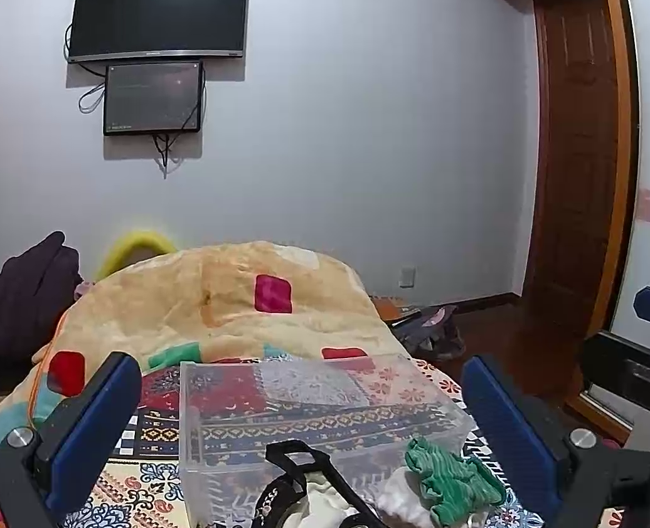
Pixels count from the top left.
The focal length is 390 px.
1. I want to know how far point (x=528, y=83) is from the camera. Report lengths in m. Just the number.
1.974
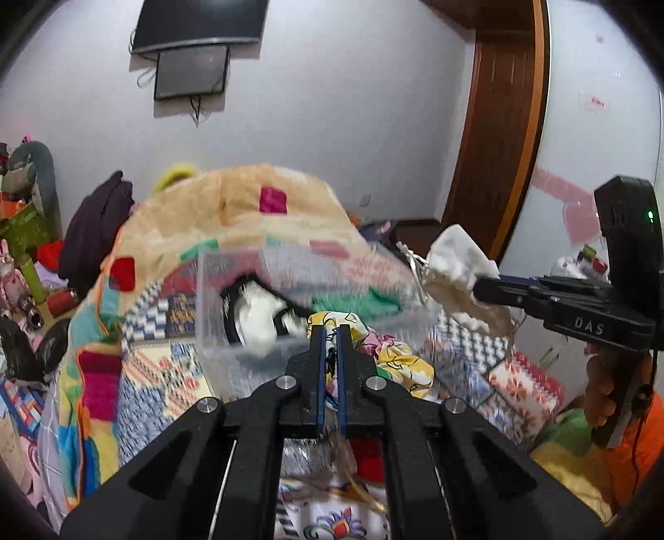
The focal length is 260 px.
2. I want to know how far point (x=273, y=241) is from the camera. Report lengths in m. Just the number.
0.530
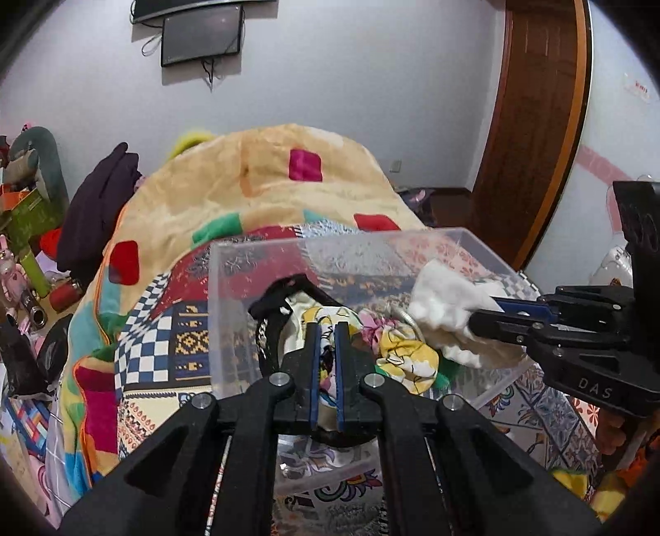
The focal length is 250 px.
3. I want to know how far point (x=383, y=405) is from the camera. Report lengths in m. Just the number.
0.068
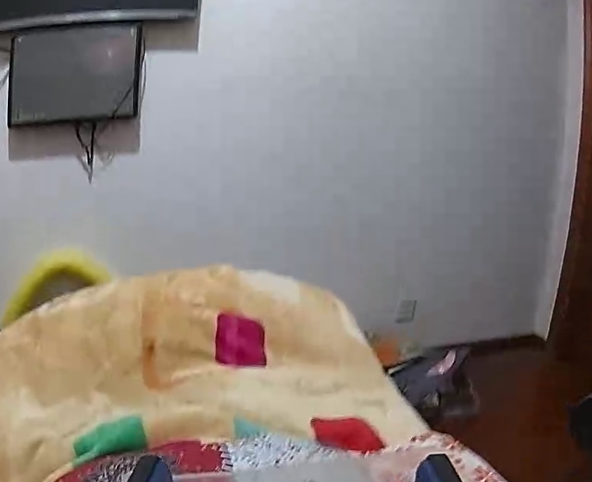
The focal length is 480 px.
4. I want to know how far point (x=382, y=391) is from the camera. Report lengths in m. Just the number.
0.755
